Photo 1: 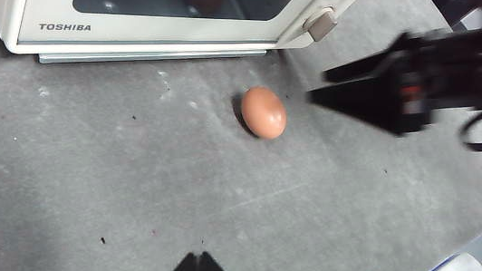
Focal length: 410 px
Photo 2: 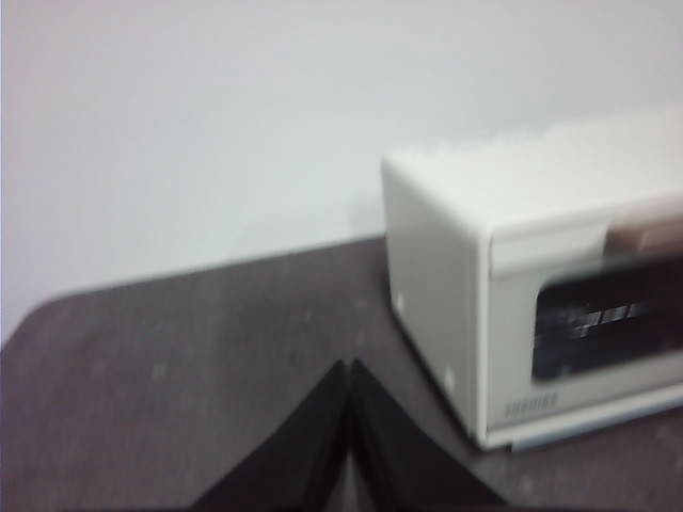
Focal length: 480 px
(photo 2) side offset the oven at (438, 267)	right 6.3 cm
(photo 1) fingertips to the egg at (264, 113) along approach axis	32.5 cm
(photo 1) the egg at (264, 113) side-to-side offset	right 6.8 cm
